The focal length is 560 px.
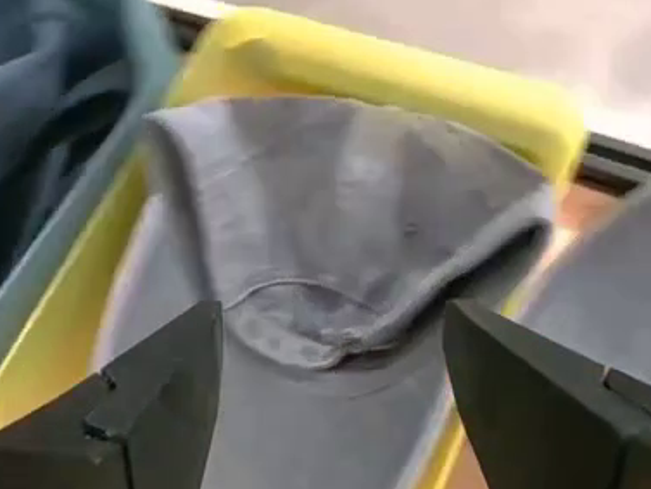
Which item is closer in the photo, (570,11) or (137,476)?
(137,476)

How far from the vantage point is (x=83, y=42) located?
0.944 feet

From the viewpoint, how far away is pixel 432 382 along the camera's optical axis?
20.8 centimetres

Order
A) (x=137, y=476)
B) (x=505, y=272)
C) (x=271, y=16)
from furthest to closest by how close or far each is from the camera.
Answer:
1. (x=271, y=16)
2. (x=505, y=272)
3. (x=137, y=476)

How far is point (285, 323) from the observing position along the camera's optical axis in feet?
0.896

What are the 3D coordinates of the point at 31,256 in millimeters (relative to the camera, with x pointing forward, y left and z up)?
(239, 130, -5)

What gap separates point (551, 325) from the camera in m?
0.257

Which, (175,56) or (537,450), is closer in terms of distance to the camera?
(537,450)

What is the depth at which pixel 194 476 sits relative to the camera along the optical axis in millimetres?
84

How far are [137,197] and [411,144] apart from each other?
13.5cm

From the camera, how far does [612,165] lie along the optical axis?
0.922ft

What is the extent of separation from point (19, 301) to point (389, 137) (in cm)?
18.7

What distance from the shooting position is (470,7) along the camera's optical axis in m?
1.376

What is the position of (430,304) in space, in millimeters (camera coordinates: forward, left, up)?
(223, -41, -23)

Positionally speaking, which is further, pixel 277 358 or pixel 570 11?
pixel 570 11

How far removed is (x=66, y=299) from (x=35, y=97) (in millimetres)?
96

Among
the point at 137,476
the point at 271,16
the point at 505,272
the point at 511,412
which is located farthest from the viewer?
the point at 271,16

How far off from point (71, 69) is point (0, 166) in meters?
0.060

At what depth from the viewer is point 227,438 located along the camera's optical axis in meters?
0.260

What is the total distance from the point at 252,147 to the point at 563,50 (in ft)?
4.041

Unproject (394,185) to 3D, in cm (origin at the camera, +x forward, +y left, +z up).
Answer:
(27.2, -3.3, 2.8)

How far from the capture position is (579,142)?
0.746 ft
